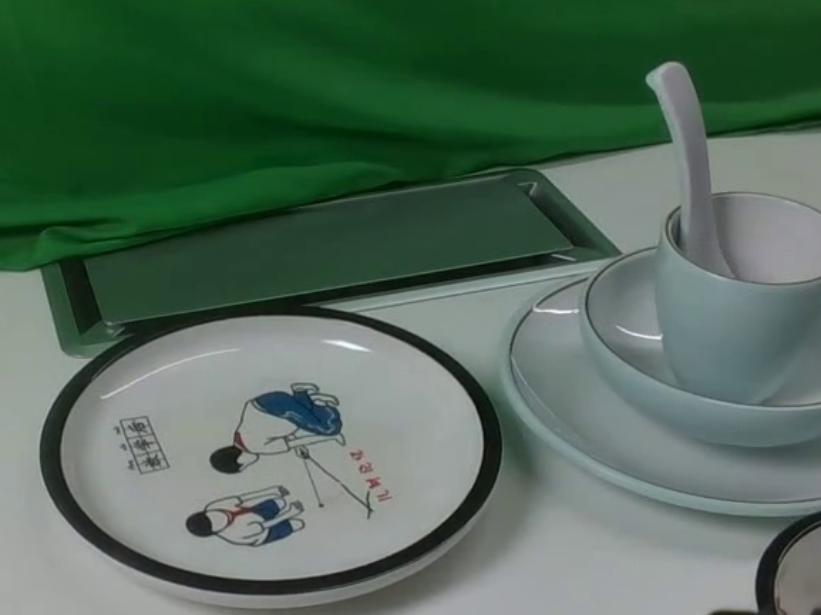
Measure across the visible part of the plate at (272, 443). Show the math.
Physical size ≈ 18.6 cm
Edge pixels: (45, 476), (502, 441)
Size in the image = √((502 − 45)² + (476 − 441)²) = 458 px
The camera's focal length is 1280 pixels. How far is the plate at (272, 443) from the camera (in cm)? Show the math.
Depth = focal length × physical size / size in the image = 1280 × 18.6 / 458 = 52.0 cm
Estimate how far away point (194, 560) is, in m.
0.50
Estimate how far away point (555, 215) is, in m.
0.73
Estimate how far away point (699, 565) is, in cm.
50.2
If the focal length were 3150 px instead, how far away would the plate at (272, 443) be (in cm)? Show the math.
Depth = focal length × physical size / size in the image = 3150 × 18.6 / 458 = 127.9 cm
